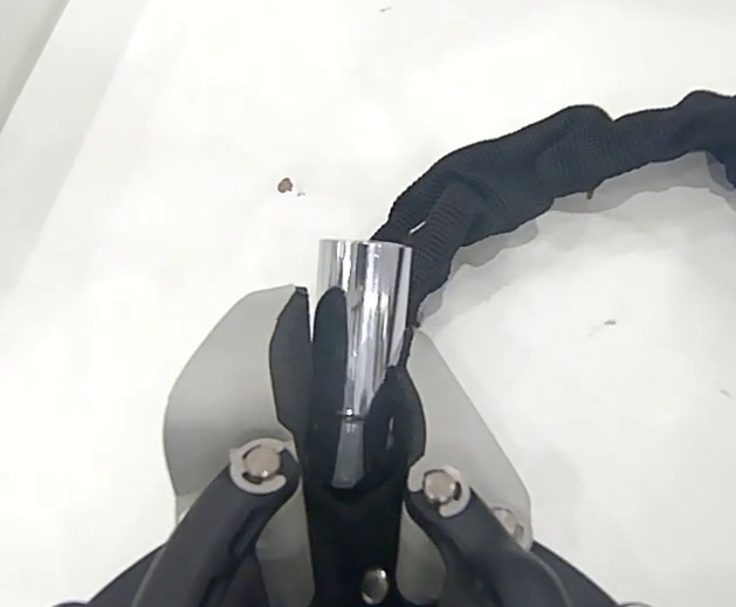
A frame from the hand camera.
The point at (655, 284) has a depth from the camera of 14.6 centimeters.
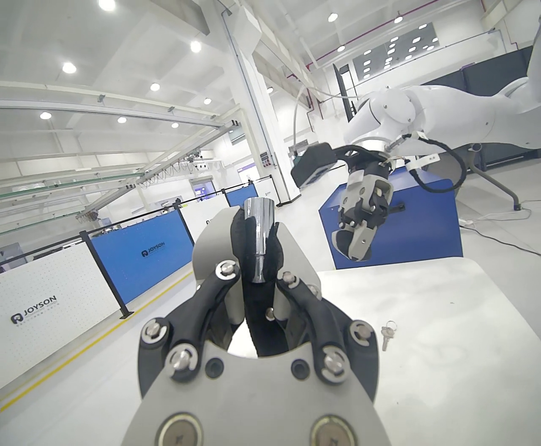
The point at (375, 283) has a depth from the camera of 57.7 centimeters.
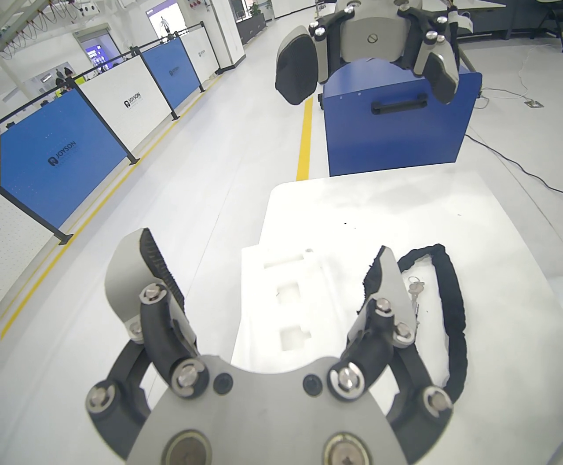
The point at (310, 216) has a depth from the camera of 60.8 centimeters.
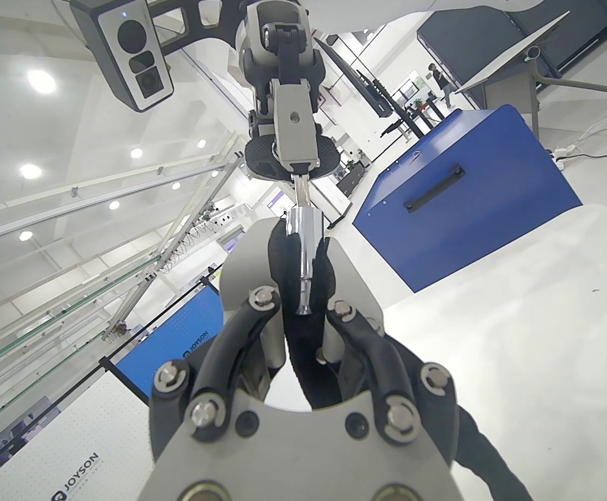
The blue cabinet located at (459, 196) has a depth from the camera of 55.4 centimeters.
